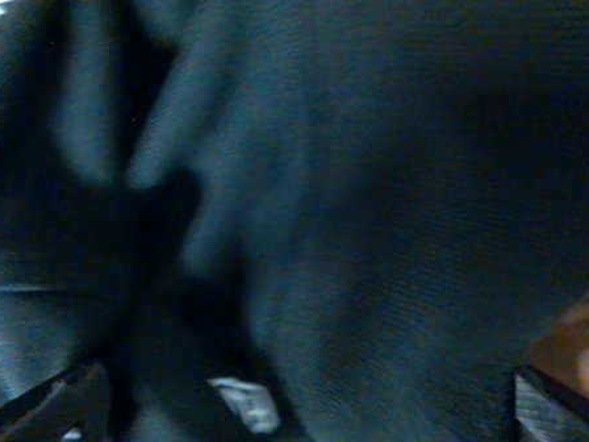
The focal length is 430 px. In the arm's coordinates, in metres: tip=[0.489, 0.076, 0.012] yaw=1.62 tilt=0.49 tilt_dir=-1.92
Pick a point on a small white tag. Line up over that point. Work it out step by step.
Small white tag: pixel (242, 400)
Spot straight below the gripper: (305, 378)
Gap right in the picture ≈ -0.017 m
Gap up in the picture ≈ -0.010 m
Picture right, in the arm's axes = (cos(yaw), sin(yaw)) = (cos(1.62), sin(1.62)) = (-0.049, 0.999)
Picture up, in the arm's axes = (-sin(yaw), cos(yaw)) = (-0.999, -0.049)
Move = gap right × picture right + gap up × picture up = -0.017 × (-0.049, 0.999) + (-0.010) × (-0.999, -0.049) = (0.011, -0.016) m
New position = tip + move = (0.489, 0.076) + (0.011, -0.016) = (0.500, 0.060) m
Distance to move = √(0.011² + (-0.016)²) = 0.019 m
Lined up to begin with (within 0.02 m)? 0.019 < 0.02, so yes
